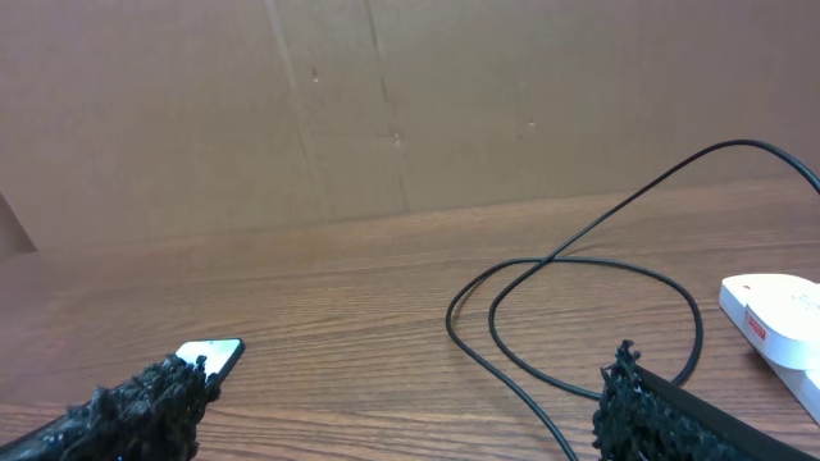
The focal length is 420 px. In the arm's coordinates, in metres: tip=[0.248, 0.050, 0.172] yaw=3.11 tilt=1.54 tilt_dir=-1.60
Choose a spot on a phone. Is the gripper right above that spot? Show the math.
Phone: at (221, 351)
Where the gripper would land: below the picture
Gap right in the picture ≈ -0.230 m
Gap up in the picture ≈ 0.252 m
Picture right, in the arm's axes = (cos(yaw), sin(yaw)) = (cos(3.11), sin(3.11)) = (-1.000, 0.032)
Picture up, in the arm's axes = (-sin(yaw), cos(yaw)) = (-0.032, -1.000)
Move = gap right * picture right + gap up * picture up = -0.230 * (-1.000, 0.032) + 0.252 * (-0.032, -1.000) = (0.222, -0.259) m
Goal = tip + move = (0.248, 0.050) + (0.222, -0.259) = (0.470, -0.209) m
Distance to move = sqrt(0.222^2 + (-0.259)^2) = 0.341 m
Lined up (within 0.02 m)? 0.341 >= 0.02, so no
